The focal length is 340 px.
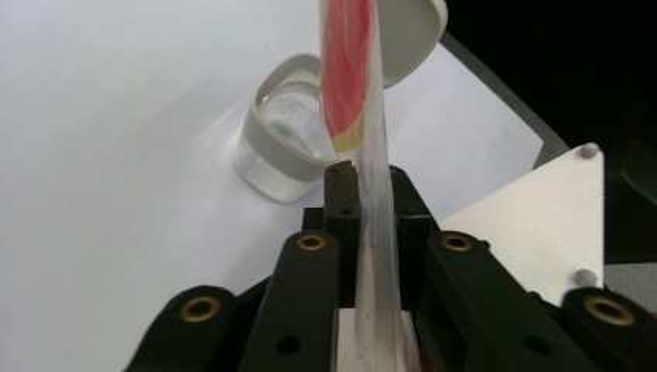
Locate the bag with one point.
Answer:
[344, 70]

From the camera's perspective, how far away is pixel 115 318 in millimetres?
235

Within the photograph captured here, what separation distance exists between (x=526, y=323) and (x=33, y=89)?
0.348 m

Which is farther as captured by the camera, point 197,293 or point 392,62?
point 392,62

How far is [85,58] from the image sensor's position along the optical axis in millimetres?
283

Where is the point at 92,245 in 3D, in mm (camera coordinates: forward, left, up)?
(243, 171, -44)

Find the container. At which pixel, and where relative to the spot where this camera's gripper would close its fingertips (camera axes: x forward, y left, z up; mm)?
(284, 146), offset (98, 37, 31)

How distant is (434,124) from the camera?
39.8cm

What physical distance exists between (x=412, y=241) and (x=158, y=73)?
30.3cm

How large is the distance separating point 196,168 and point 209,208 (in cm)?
3.7

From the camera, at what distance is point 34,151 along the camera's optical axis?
0.248 meters

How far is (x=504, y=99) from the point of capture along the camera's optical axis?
4.390 ft

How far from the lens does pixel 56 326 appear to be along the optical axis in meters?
0.222

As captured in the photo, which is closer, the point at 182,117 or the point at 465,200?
the point at 182,117

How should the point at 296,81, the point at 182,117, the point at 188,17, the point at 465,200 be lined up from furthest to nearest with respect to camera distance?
the point at 465,200
the point at 188,17
the point at 182,117
the point at 296,81

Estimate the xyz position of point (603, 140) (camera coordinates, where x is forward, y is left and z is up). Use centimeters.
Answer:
(117.4, -97.7, 15.9)

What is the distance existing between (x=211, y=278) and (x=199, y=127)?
13.1cm

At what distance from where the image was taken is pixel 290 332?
0.052m

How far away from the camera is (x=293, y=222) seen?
0.302 meters
